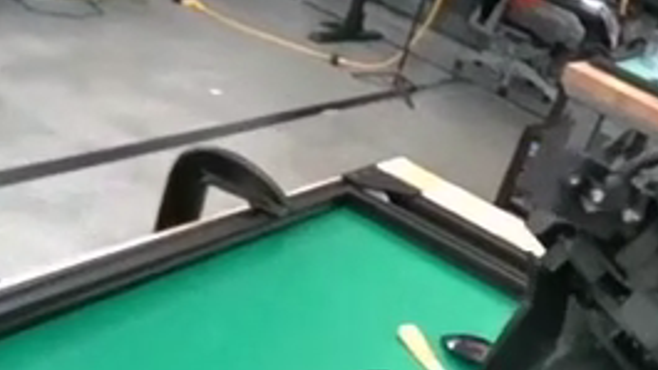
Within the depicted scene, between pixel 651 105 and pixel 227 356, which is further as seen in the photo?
pixel 651 105

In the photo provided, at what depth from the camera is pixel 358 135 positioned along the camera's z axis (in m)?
3.40

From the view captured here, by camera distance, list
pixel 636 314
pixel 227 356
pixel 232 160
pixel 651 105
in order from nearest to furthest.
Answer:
pixel 636 314 < pixel 227 356 < pixel 232 160 < pixel 651 105

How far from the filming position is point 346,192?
0.74 m

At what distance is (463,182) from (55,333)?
2.85 metres

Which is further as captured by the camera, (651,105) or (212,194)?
(651,105)

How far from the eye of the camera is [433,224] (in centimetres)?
74.5

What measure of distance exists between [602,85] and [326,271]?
1.41m

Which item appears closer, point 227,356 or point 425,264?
point 227,356

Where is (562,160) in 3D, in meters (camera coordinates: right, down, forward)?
(0.113, -0.013, 0.379)

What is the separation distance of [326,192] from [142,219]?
166.3 cm

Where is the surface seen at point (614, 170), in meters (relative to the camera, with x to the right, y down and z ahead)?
(0.132, -0.008, 0.359)

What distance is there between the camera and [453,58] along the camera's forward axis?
476.2cm

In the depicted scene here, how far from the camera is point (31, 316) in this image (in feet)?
1.56

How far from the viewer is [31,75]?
9.745ft

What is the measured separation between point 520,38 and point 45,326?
4.40 m

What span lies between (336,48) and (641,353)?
13.688ft

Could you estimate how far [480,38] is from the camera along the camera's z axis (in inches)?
188.36

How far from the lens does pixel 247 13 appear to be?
4473 millimetres

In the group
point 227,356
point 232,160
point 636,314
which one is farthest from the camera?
point 232,160

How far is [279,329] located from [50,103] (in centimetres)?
244.1

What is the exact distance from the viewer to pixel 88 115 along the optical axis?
9.230 ft

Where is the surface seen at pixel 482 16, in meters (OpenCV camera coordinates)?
(0.884, -0.961, 4.616)
